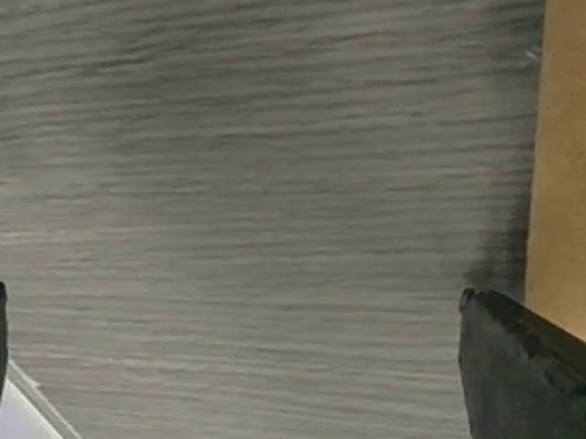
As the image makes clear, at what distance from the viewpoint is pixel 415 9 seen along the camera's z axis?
115 mm

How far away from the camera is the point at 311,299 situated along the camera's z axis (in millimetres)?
170

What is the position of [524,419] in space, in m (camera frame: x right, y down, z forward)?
(0.029, 0.025, 0.116)

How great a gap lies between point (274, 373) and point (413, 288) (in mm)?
49

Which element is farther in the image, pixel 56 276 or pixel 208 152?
pixel 56 276

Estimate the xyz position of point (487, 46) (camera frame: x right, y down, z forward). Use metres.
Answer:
(0.025, -0.022, 0.116)

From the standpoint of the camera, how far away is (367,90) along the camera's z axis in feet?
0.418

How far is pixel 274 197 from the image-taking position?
151 mm

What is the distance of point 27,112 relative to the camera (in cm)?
15.3

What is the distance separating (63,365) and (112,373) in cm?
1.5

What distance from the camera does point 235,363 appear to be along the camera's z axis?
0.196m

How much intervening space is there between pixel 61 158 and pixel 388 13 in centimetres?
7.1

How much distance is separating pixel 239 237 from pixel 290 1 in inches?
2.13

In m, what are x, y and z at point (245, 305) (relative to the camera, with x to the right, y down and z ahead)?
(-0.010, 0.017, 0.178)

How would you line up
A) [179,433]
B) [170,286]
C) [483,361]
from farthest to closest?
[179,433] > [170,286] > [483,361]

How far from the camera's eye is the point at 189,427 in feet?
0.742

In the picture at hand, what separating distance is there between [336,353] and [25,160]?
71 mm

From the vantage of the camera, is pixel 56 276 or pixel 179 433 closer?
pixel 56 276

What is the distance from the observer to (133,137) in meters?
0.150

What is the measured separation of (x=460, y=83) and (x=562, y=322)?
4.8 centimetres

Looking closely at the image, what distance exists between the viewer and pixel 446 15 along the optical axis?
114mm

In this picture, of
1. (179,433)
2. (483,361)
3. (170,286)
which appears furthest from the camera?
(179,433)

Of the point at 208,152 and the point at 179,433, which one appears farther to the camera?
the point at 179,433
